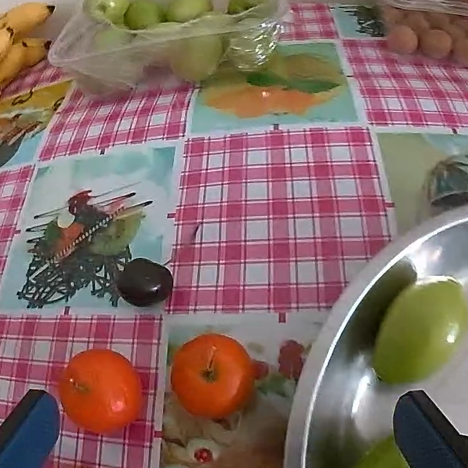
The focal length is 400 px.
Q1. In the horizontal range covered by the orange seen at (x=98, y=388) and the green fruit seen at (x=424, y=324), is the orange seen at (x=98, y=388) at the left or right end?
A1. left

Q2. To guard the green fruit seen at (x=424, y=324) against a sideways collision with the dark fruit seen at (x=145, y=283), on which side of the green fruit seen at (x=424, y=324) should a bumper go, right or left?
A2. left

